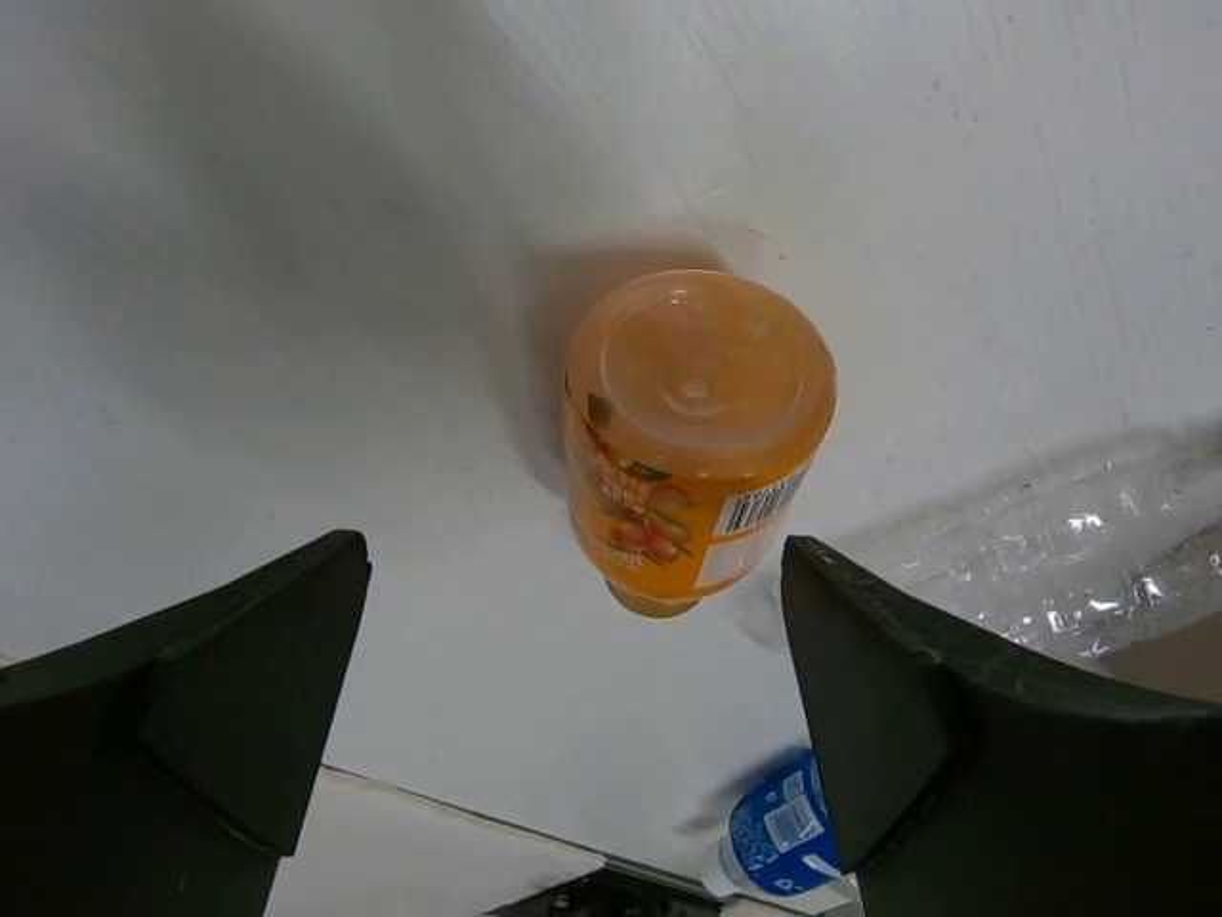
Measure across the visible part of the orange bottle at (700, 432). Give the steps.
Physical span ≈ 8.2 cm
Opposite edges: (700, 272), (700, 597)
Span in pixels = 597 - 272 = 325 px
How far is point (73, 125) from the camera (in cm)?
16.0
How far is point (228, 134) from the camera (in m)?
0.17
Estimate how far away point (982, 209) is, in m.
0.21
